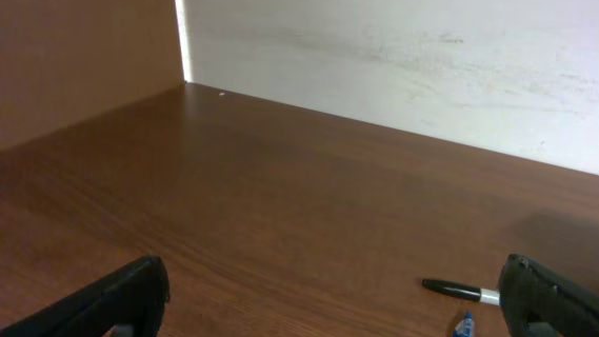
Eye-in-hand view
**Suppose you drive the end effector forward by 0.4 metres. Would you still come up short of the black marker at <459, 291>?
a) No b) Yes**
a)

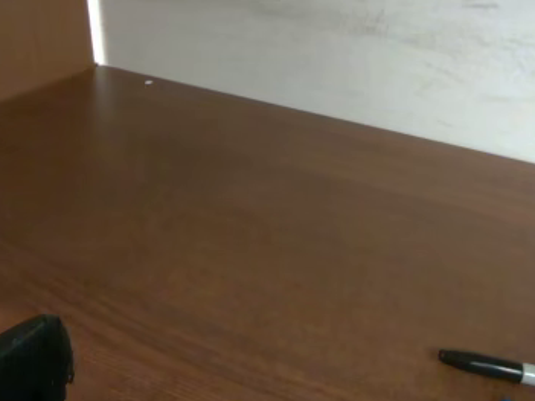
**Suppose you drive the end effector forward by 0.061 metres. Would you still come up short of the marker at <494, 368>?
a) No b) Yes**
b)

